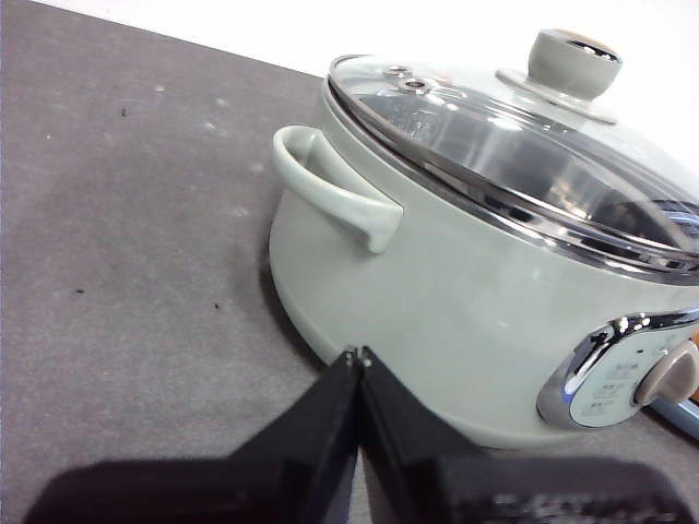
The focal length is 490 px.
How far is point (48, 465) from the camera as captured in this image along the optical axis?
0.648 feet

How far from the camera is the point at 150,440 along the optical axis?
219 mm

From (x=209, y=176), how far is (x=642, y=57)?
876 mm

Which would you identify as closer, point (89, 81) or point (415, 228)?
point (415, 228)

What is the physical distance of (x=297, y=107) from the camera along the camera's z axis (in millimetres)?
623

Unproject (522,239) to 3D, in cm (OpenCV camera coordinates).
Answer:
(6.2, -0.9, 18.6)

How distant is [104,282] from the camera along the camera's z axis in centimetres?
28.3

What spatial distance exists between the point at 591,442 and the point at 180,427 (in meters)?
0.244

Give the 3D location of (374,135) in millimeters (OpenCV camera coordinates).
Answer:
(7, -55, 214)

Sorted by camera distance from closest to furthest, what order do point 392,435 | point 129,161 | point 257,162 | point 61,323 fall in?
point 392,435, point 61,323, point 129,161, point 257,162

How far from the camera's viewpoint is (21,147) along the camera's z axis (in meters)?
0.358

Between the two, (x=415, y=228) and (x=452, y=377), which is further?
(x=452, y=377)

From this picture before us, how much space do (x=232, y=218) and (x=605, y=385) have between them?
270 millimetres

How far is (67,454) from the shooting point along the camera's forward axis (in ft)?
0.667

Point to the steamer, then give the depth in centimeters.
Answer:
[459, 273], 20.2 centimeters

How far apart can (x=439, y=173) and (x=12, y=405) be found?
204mm

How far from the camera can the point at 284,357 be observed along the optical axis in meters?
0.283

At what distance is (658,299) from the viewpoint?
0.207m
